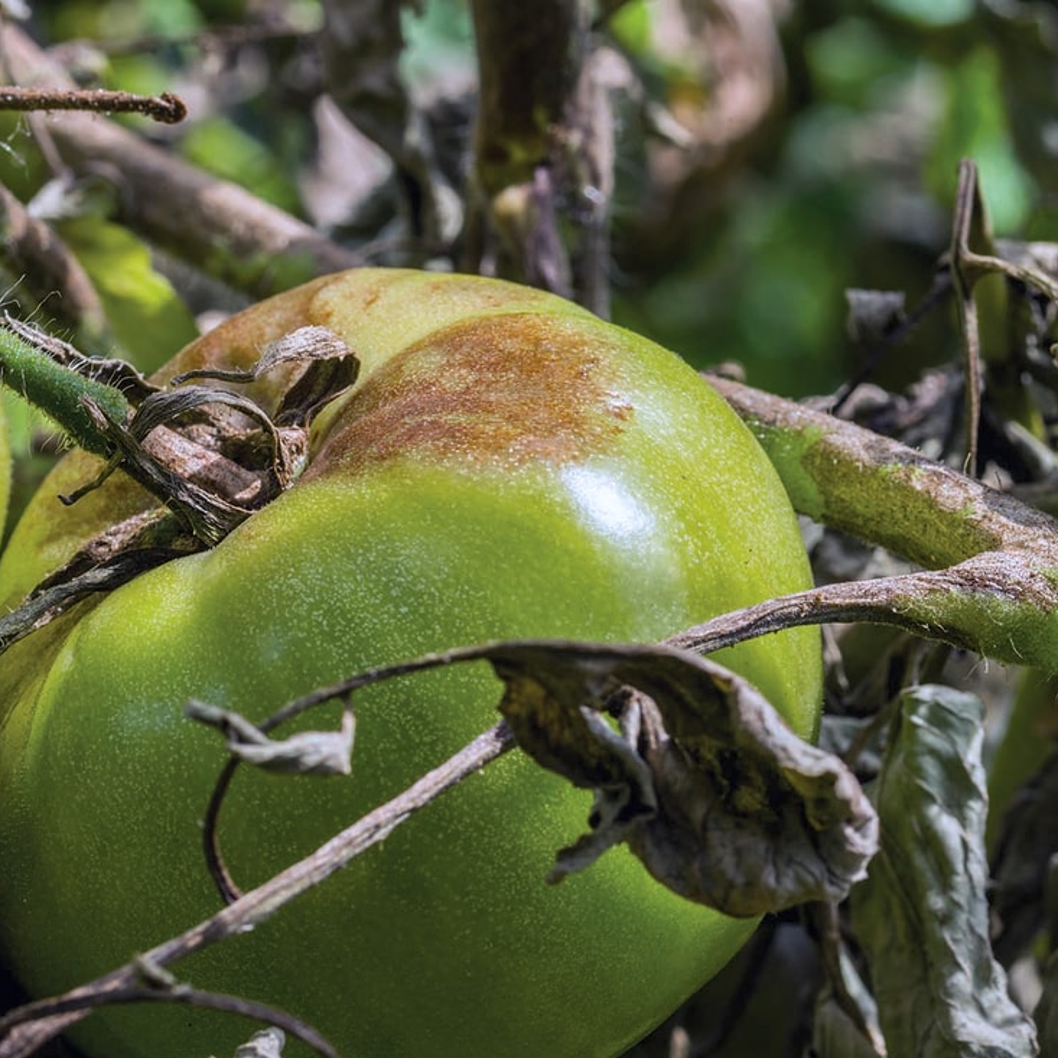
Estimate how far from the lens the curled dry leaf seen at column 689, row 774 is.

20.7 centimeters

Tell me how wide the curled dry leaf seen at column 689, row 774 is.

2.0 centimeters

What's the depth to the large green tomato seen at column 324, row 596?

22.3 centimeters

